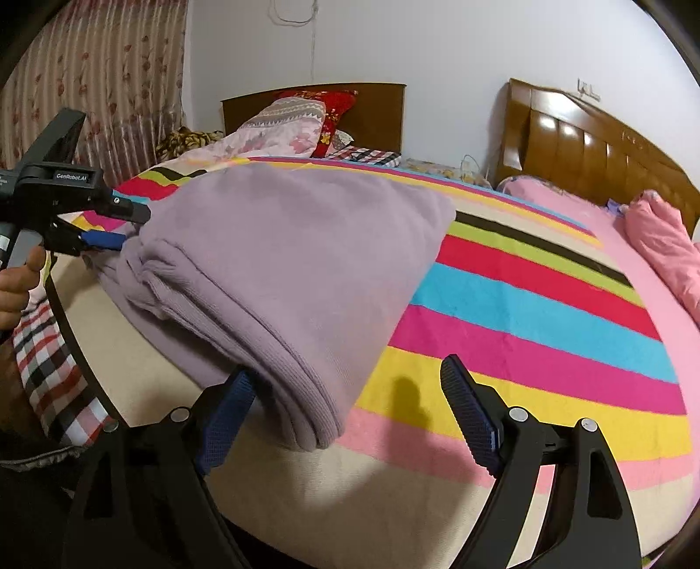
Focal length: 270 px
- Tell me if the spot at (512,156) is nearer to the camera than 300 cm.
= Yes
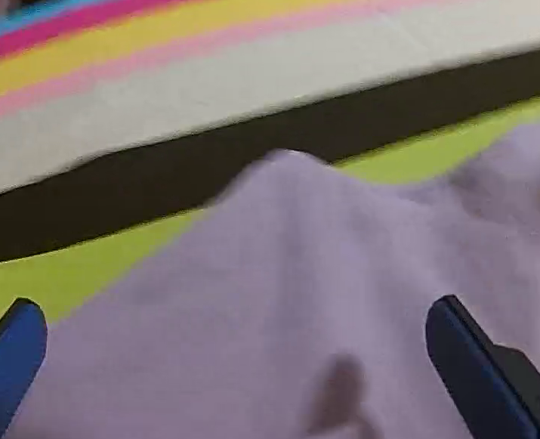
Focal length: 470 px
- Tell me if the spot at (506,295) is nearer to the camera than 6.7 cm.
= No
